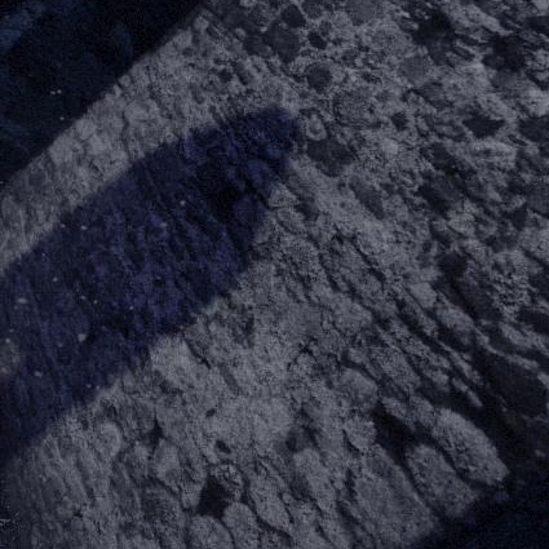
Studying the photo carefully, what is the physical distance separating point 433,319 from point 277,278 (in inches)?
33.8

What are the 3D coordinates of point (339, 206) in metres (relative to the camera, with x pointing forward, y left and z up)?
(2.48, -0.37, 0.41)

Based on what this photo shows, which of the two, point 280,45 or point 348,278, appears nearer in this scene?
point 348,278

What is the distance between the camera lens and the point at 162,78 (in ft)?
10.0

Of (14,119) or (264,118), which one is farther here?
(14,119)

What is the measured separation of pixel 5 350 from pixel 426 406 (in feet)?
9.54

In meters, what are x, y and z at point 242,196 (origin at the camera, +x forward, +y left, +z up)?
(2.67, 0.22, 0.51)

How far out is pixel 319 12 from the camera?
277 cm

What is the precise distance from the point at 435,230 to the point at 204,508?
1.99m

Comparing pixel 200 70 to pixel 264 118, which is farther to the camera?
pixel 200 70

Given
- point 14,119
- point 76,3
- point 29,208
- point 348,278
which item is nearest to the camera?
point 348,278

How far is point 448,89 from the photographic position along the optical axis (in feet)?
7.99

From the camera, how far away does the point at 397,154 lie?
2.45 m

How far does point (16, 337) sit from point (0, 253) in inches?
29.7

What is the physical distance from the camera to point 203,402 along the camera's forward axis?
2482 millimetres

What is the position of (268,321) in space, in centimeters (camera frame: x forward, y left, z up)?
(247, 5, -27)

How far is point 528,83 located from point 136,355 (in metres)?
2.77

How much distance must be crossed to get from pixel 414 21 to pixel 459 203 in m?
1.21

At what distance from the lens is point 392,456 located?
2171 mm

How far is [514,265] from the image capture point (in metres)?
2.18

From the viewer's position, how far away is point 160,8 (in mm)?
2957

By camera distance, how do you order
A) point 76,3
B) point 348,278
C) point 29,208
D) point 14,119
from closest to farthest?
point 348,278, point 76,3, point 14,119, point 29,208

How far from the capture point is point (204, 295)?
261 centimetres
